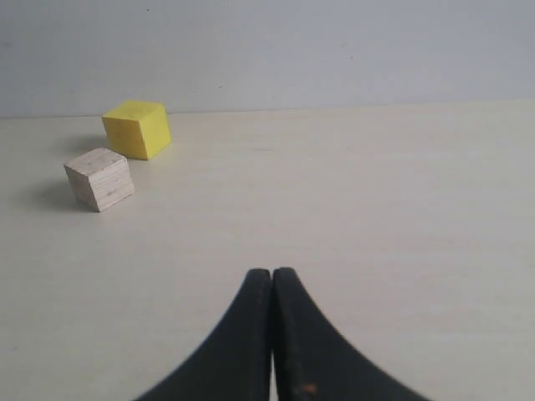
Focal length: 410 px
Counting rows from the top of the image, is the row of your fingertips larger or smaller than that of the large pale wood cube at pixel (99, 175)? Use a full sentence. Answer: The row number is larger for the fingertips.
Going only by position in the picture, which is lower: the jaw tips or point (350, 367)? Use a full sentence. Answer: Point (350, 367) is lower in the picture.
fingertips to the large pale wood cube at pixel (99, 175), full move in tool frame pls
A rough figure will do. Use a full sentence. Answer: It's 18 centimetres to the left, 8 centimetres down and 33 centimetres forward in the gripper's frame.
